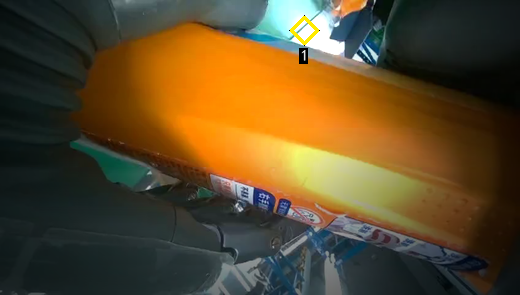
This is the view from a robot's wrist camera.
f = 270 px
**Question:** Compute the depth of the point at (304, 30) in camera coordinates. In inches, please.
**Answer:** roughly 30.5 in

